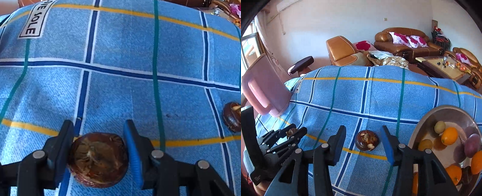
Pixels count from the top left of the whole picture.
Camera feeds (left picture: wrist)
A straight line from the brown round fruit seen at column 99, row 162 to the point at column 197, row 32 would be 8.1 inches long.
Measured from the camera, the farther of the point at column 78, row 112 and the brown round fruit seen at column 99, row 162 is the point at column 78, row 112.
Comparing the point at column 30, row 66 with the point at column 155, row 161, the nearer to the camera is the point at column 155, row 161.
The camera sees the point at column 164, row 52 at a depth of 7.4 inches.
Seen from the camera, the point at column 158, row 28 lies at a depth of 7.2 inches.
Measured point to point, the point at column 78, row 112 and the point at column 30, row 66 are 3.3 inches apart.
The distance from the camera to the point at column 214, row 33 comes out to 7.6 inches.
